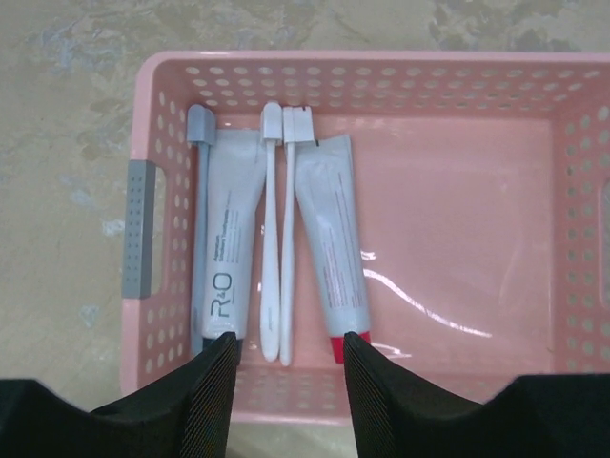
- Ranking the pink basket at (457,66) and the spot at (367,282) by distance from the camera, which comes out farther?
- The spot at (367,282).
- Give me the range from the camera to the grey toothbrush at (198,219). In centimeters, please.
- 30.0 centimeters.
- Compute the depth of the spot at (79,242) in camera coordinates. In centimeters, please.
- 31.8 centimeters.
- Distance of the grey toothbrush at (198,219) relative to the pink basket at (457,66) in centimeters?
- 19.7 centimeters.
